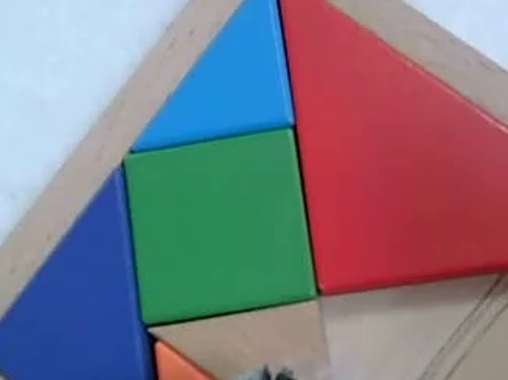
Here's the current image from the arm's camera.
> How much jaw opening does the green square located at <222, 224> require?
approx. 3.5 cm
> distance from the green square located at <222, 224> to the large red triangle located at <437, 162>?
approx. 4.5 cm
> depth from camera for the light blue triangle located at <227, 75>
approx. 14.4 cm
